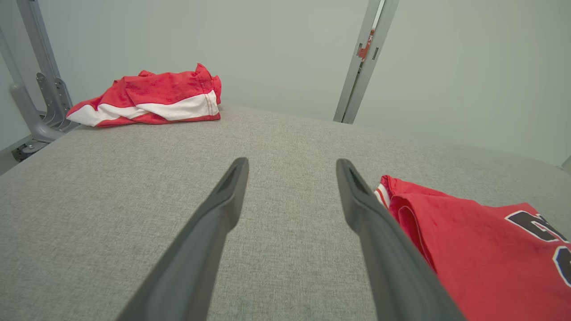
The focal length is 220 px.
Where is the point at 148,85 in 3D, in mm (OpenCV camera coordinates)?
(-223, -111, 350)

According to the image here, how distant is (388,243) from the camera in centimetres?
6.4

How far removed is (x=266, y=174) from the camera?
0.27 meters

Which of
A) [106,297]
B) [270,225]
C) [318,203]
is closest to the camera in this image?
[106,297]

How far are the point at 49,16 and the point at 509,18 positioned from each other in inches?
54.09

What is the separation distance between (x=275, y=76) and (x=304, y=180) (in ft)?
1.70

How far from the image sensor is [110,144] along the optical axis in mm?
285

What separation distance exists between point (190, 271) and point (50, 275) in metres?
0.19

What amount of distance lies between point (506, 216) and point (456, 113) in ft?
2.17

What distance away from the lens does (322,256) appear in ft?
0.65

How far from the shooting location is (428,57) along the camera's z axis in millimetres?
656

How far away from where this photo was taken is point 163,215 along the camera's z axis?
0.21 m

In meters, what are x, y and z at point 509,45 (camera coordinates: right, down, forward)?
(0.685, -0.328, 0.624)

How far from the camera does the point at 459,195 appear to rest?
0.979 ft

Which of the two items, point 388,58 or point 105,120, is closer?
point 105,120

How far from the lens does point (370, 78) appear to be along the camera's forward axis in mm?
700

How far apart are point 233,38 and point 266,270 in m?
0.66

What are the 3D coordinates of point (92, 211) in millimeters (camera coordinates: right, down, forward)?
(-183, 55, 199)

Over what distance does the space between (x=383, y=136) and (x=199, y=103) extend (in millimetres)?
352

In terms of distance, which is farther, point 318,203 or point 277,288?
point 318,203

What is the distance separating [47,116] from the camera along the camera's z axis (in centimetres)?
75.6

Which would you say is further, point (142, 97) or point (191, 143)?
point (142, 97)

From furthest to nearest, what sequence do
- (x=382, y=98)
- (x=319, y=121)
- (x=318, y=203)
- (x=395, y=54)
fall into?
(x=382, y=98)
(x=395, y=54)
(x=319, y=121)
(x=318, y=203)
